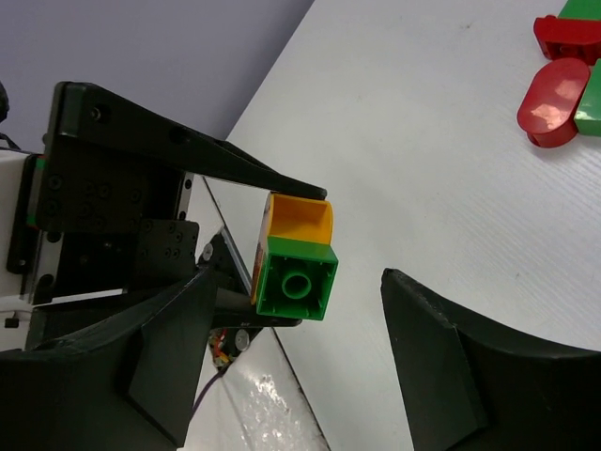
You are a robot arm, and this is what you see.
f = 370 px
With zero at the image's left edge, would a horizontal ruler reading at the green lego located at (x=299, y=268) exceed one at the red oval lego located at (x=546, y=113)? No
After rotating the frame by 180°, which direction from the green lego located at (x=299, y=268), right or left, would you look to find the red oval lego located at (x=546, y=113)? Left
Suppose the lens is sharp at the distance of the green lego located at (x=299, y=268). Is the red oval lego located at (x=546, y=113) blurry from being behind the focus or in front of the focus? Behind the focus
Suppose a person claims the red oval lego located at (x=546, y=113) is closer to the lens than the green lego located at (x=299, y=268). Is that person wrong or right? Wrong
